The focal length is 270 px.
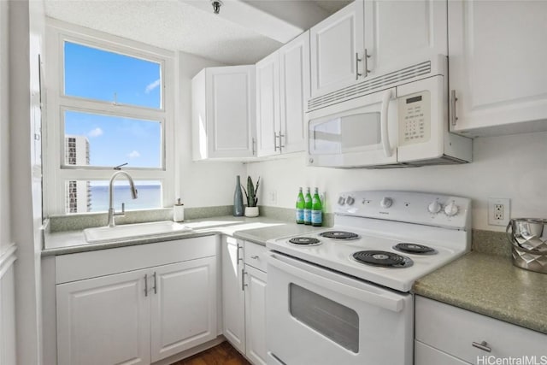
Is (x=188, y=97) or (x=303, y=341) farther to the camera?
(x=188, y=97)

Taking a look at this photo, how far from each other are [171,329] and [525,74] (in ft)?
7.44

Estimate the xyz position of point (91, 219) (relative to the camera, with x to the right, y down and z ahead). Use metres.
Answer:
(-1.41, 0.28, 2.06)

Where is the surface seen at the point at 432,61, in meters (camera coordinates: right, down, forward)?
(0.67, -0.51, 1.13)

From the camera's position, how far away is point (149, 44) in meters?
2.36

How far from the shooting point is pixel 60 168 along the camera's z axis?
2008 mm

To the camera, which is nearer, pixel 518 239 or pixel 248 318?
pixel 518 239

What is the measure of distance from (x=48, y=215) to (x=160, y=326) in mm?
1155

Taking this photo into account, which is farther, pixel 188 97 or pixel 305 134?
pixel 188 97

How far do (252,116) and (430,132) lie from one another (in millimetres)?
1459

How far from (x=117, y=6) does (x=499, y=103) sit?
2266mm

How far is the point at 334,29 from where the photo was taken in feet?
5.20

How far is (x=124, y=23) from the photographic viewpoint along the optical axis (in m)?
2.04

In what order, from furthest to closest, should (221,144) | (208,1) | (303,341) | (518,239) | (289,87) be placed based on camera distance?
1. (221,144)
2. (289,87)
3. (208,1)
4. (303,341)
5. (518,239)

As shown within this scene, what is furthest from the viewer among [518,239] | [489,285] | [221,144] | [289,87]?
[221,144]

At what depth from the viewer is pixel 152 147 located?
2.46m

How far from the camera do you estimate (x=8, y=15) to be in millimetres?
962

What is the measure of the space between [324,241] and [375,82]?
87 cm

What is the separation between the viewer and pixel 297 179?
229 centimetres

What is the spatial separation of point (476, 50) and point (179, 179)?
2.28 m

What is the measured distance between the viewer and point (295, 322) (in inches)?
51.3

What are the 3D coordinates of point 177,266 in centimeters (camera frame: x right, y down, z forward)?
(-66, 58, 184)

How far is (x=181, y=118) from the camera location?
2535mm
